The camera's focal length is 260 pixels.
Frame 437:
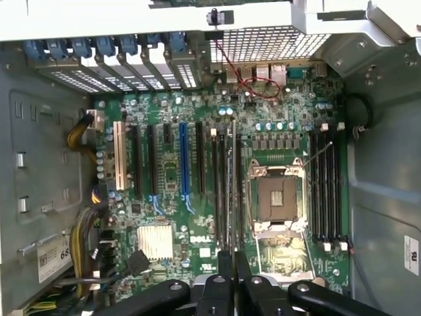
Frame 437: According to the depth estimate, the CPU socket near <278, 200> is 0.337 m from the camera.
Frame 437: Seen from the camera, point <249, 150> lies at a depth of 0.338 m.
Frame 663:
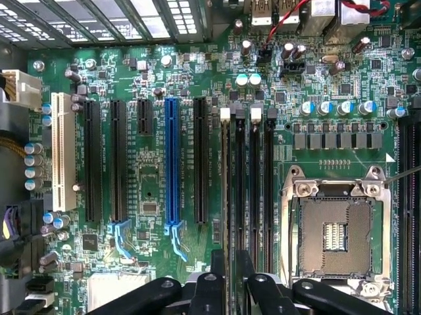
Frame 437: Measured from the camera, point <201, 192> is 0.332 m away.
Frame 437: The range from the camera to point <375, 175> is 0.276 m.
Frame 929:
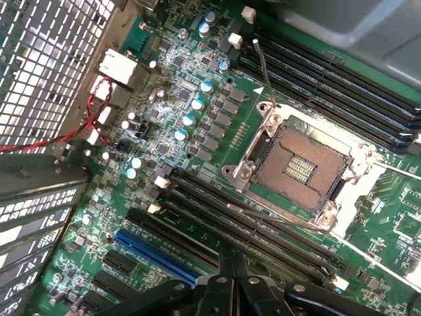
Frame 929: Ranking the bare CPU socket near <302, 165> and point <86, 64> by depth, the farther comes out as the bare CPU socket near <302, 165>.
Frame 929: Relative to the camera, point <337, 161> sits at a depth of 0.194 m.
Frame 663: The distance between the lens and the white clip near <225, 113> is 0.172 m.
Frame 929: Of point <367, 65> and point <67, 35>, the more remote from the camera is point <367, 65>.
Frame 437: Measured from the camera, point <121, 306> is 0.082 m away.
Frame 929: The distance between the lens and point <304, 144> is 0.196 m.
